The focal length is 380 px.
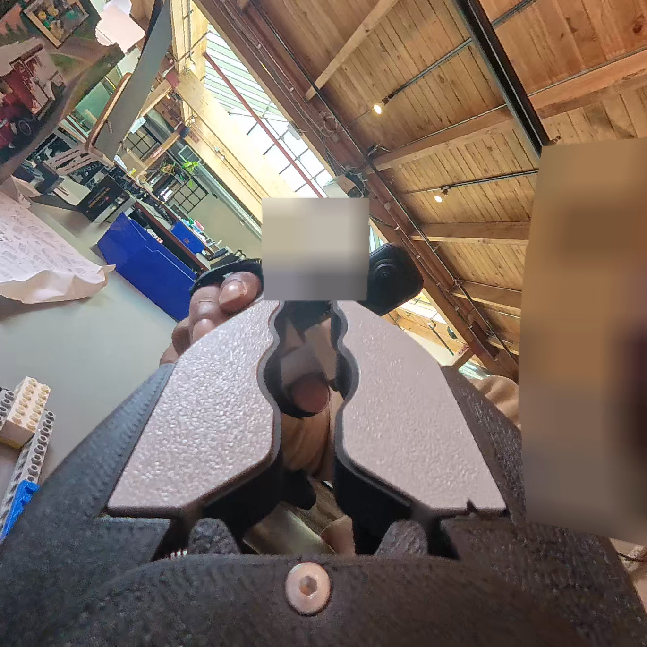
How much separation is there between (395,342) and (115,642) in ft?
0.268

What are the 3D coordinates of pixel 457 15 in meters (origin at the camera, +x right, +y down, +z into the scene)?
(1.012, -2.334, 2.954)

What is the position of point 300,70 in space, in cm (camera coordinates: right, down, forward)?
(-28.8, -311.4, 472.5)

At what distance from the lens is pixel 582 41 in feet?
8.052

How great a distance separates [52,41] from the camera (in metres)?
0.442

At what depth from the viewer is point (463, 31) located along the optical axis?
3016 mm

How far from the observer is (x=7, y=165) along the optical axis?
0.502m

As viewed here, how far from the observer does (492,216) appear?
4.498 meters

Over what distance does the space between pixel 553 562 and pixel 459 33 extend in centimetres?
390.9

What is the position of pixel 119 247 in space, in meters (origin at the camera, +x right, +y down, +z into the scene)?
(-0.457, -0.169, 0.838)

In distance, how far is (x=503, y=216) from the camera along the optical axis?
4.347m

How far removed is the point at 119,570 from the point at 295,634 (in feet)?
0.090

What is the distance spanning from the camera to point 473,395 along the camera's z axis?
8.8 centimetres

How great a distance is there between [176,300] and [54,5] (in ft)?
1.722

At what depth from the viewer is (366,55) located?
3.999m

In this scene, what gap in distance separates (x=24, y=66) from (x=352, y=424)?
0.598 meters

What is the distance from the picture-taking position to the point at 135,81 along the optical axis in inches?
40.43
